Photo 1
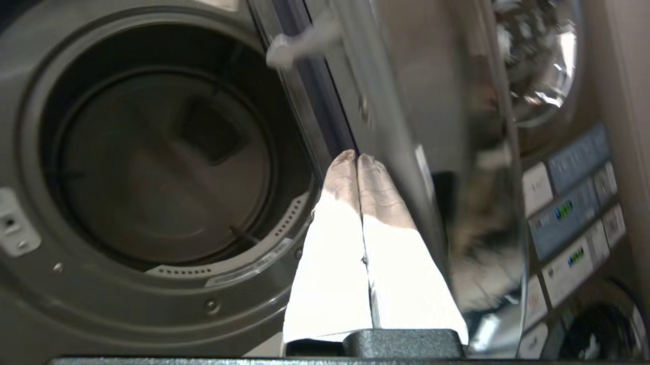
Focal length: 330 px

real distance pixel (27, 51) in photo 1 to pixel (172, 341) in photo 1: 16.3 inches
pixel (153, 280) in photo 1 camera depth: 19.4 inches
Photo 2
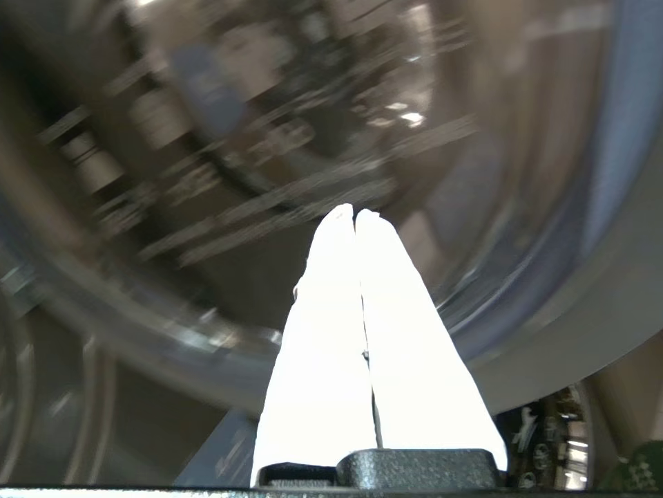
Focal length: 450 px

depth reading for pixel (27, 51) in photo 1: 15.3 inches
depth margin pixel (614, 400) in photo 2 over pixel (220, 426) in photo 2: 28.2 inches
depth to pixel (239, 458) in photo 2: 21.5 inches
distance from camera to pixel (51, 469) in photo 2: 16.4 inches
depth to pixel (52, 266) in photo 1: 16.7 inches
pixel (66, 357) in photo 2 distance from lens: 17.2 inches
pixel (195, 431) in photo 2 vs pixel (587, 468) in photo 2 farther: pixel (587, 468) in photo 2
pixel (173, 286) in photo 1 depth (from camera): 19.9 inches
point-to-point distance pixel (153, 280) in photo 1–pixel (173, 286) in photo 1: 1.2 inches
